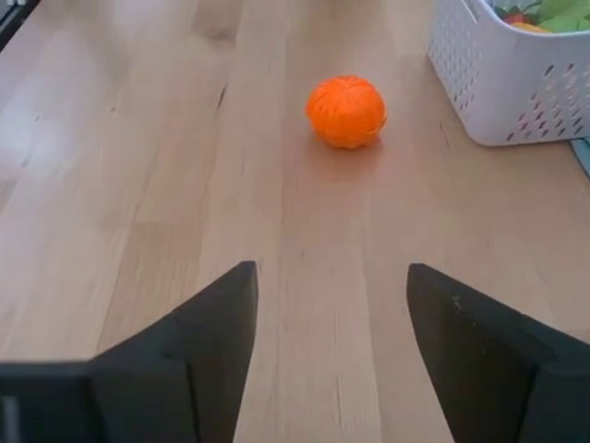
What's the distance to the orange at pixel <344, 110> from the camera position? Approx. 0.255m
Judging by the image, how wide do you think the orange at pixel <344, 110> is? Approx. 0.052m
